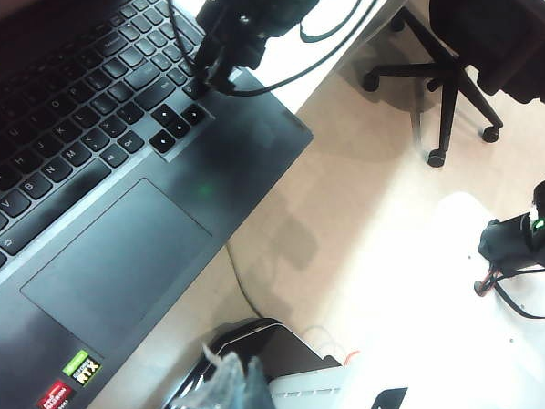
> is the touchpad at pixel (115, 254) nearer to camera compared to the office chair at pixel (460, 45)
yep
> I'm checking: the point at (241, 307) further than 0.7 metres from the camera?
yep
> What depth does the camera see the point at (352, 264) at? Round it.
Estimated at 132 centimetres.
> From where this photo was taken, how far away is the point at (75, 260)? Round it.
The depth is 31 centimetres.
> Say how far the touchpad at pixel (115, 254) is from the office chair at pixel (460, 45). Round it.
Estimated: 133 centimetres.
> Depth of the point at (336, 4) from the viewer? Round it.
About 54 centimetres from the camera.
